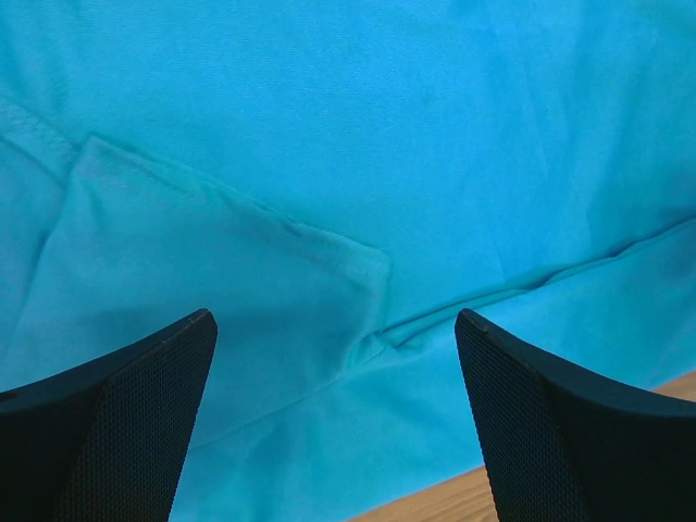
Euclidean distance point column 191, row 334 to the sleeve at column 216, row 284: 7 cm
Euclidean distance point column 450, row 324 to point column 243, row 504: 14 cm
Euclidean distance point column 350, row 442 to point column 330, row 376: 4 cm
